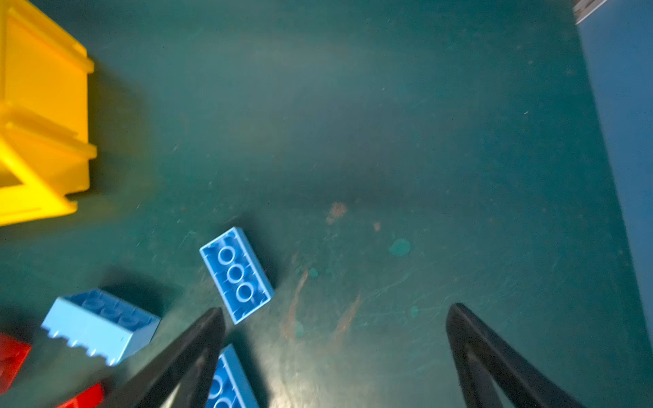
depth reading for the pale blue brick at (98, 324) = 17 centimetres
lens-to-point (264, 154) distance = 23 centimetres
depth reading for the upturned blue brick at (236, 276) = 19 centimetres
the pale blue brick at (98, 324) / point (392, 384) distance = 23 centimetres
